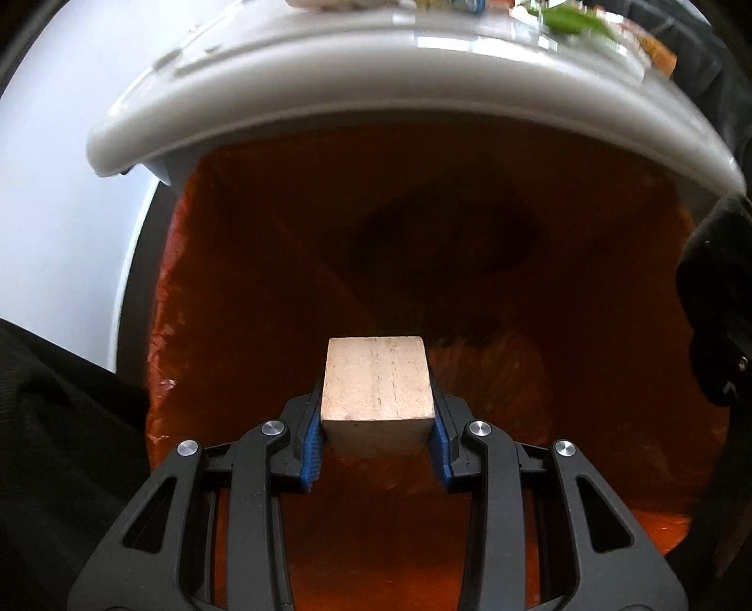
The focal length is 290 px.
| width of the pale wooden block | 3.5 cm |
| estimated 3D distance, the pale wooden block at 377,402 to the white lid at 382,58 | 12.6 cm |
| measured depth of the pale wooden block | 8.6 cm |
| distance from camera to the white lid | 8.2 cm |
